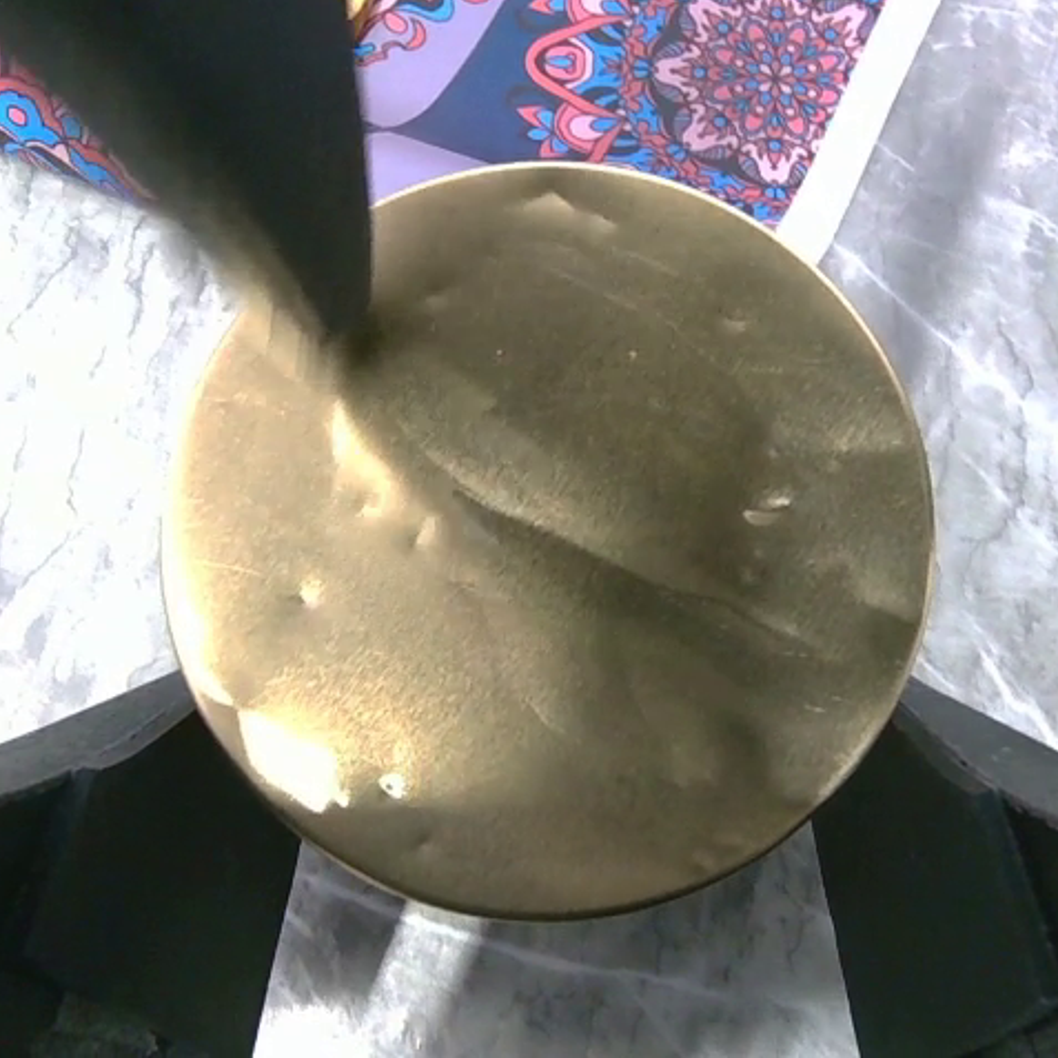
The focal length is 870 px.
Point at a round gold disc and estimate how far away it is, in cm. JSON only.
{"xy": [546, 602], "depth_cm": 8.7}
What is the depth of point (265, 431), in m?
0.090
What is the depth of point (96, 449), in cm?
16.2
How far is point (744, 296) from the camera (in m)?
0.094
